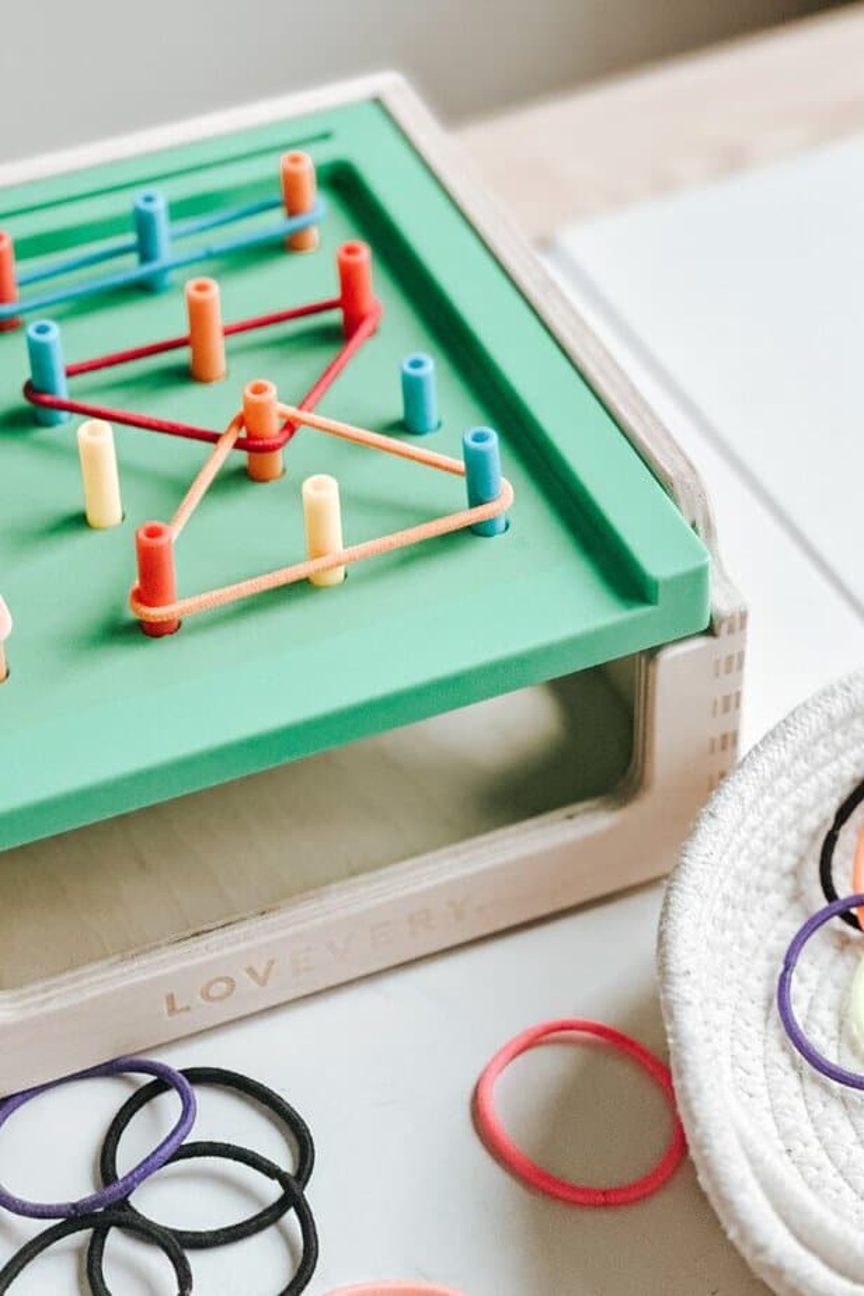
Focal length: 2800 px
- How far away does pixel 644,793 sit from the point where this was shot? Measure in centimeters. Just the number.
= 58.3
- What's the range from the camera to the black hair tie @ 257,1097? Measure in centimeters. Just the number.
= 56.2
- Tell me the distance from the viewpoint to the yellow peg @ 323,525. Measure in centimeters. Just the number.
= 55.9
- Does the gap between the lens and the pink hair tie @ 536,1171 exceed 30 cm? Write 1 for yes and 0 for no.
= 1
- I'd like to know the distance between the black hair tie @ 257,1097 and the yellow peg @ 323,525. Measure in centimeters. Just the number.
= 11.5
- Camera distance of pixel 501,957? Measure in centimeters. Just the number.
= 58.9
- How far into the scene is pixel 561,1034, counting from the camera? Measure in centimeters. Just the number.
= 57.3
